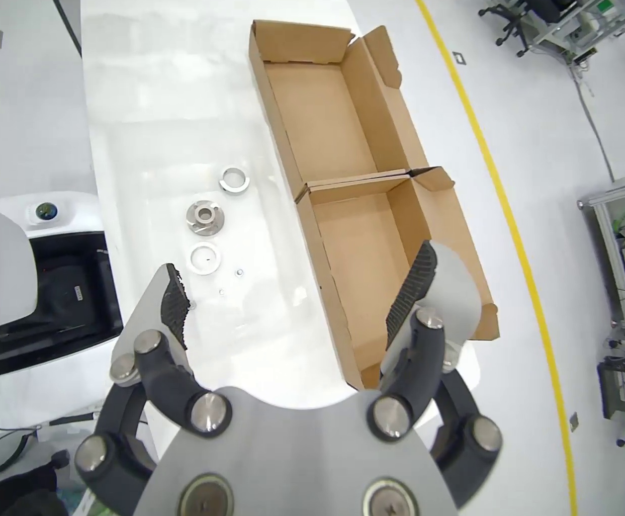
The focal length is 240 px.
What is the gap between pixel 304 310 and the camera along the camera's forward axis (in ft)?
1.330

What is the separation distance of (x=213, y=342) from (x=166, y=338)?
30.6 cm

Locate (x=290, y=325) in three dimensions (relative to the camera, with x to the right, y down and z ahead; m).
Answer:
(-0.041, 0.109, 0.393)

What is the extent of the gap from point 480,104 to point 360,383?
240.2cm

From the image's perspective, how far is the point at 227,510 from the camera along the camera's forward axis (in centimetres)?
4.3

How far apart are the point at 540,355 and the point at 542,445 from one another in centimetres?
61.2

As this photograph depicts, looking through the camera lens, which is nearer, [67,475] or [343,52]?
[343,52]

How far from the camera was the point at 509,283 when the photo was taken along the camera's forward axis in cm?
163.8

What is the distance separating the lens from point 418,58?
5.514 ft

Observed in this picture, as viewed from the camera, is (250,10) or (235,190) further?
(250,10)

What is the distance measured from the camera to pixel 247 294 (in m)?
0.376

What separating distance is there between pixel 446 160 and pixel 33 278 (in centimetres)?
196.4

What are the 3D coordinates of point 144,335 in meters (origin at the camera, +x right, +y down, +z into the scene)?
(-0.056, 0.026, 0.077)

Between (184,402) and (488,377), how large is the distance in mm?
1920

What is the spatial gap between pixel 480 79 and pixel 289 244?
8.317 ft

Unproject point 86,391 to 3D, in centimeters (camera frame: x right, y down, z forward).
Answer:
(-55.2, 32.5, 54.0)

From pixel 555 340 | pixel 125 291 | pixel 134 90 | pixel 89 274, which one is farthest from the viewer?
pixel 555 340

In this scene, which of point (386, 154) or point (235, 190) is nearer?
point (235, 190)

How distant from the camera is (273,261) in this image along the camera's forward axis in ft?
1.304

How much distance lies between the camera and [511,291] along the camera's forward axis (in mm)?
1636

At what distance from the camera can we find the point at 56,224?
1.774ft

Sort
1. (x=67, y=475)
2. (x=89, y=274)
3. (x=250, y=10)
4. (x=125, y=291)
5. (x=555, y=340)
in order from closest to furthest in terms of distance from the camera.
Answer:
(x=125, y=291) < (x=250, y=10) < (x=89, y=274) < (x=67, y=475) < (x=555, y=340)

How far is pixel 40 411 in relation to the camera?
0.490 meters
